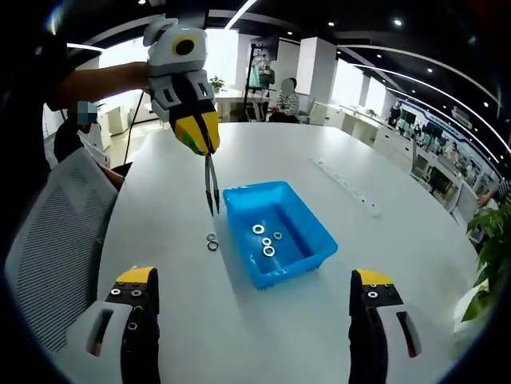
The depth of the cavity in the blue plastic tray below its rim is 5.1 centimeters.
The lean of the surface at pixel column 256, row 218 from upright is 90°.
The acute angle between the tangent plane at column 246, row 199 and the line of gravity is 7°.
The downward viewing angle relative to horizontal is 37°.
